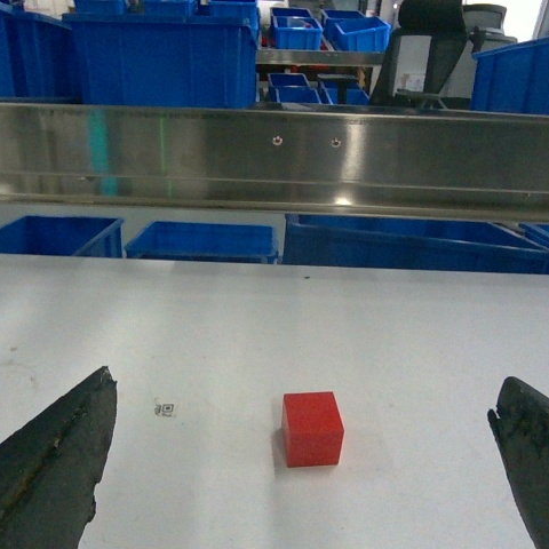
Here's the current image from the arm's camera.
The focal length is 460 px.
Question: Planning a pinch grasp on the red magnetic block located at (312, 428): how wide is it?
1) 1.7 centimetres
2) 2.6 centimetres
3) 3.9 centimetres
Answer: 3

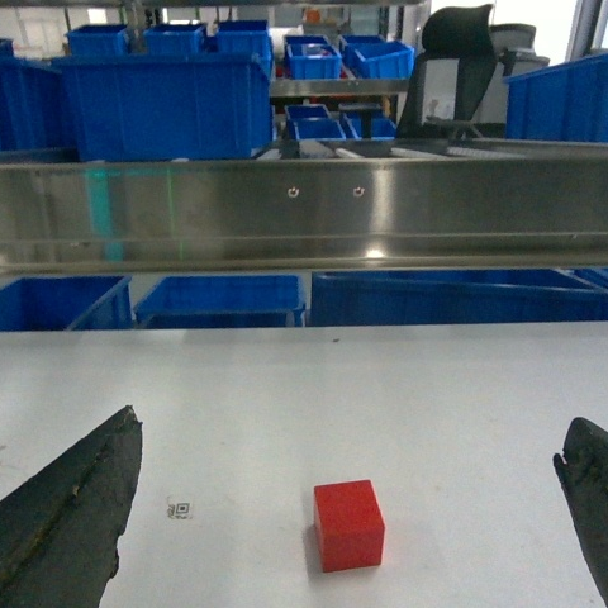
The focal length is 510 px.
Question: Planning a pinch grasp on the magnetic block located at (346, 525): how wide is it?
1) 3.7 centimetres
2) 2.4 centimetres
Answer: 1

